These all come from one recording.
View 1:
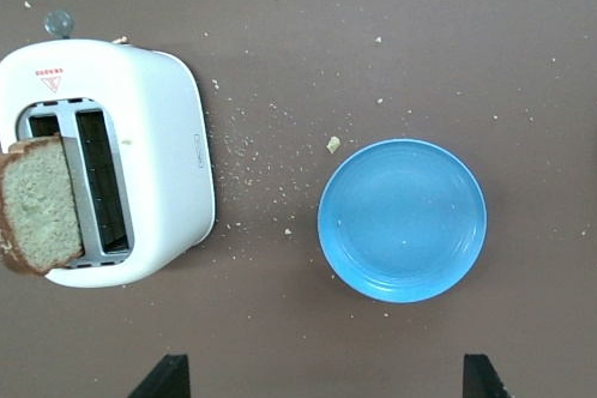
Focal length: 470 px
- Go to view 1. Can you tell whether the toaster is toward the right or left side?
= left
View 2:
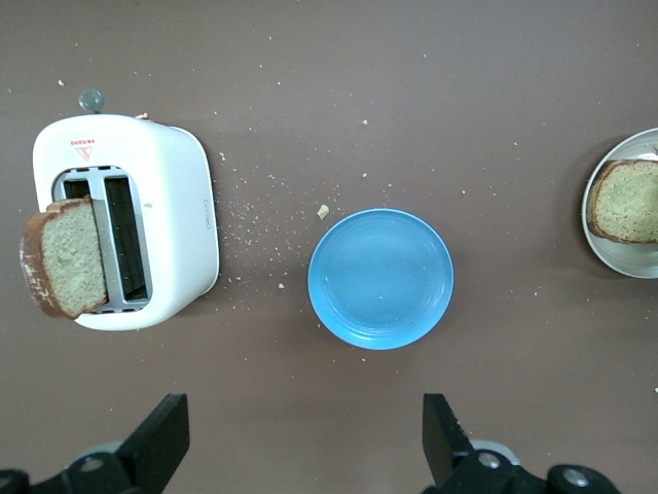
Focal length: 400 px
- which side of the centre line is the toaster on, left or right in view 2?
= left
